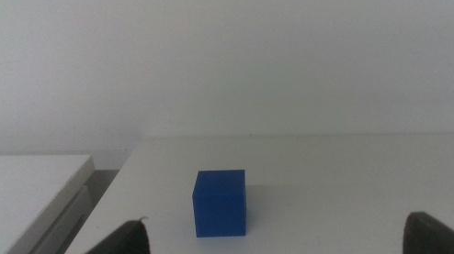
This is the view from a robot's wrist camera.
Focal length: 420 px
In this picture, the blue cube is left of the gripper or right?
Left
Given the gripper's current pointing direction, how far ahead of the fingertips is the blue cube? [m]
Approx. 0.256 m
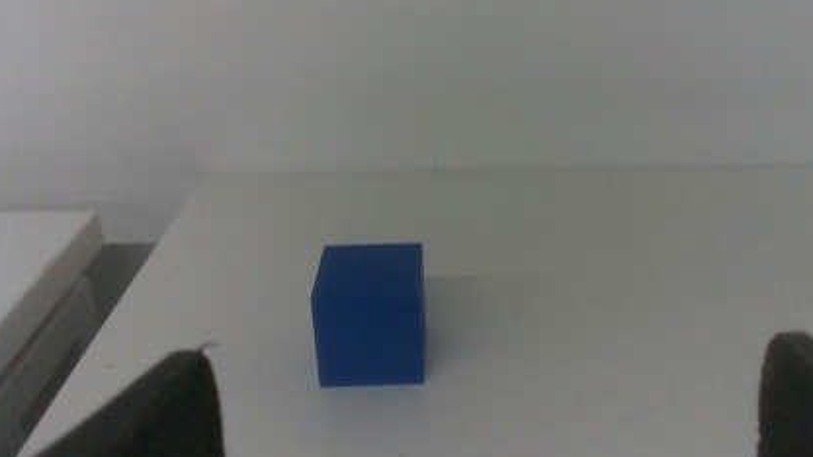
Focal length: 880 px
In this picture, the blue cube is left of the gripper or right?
Left
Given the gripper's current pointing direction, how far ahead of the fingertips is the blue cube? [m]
Approx. 0.256 m
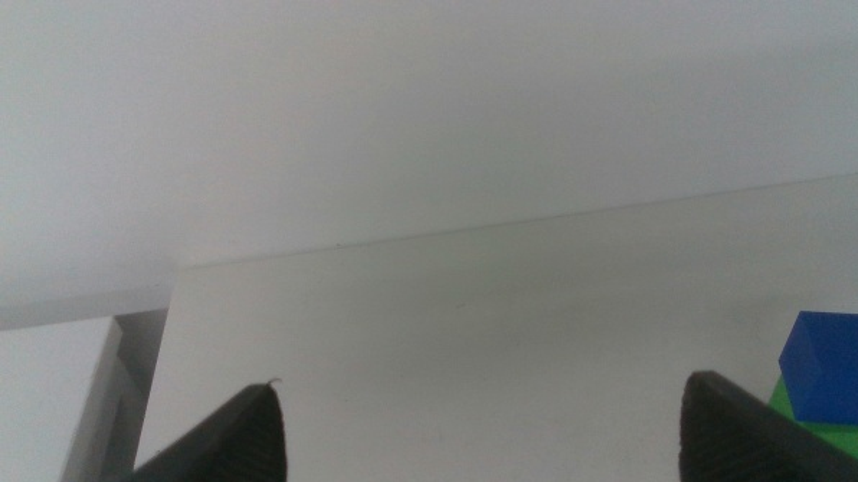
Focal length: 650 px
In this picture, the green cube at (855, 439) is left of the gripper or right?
Right
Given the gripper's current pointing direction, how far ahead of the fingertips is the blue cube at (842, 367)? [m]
Approx. 0.238 m
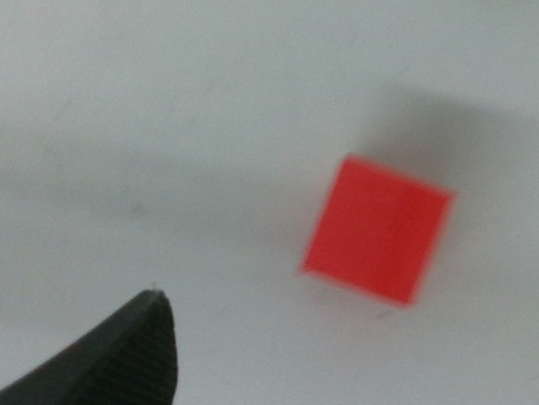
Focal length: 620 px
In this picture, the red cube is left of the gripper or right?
Right
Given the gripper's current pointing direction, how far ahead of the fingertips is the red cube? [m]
Approx. 0.104 m
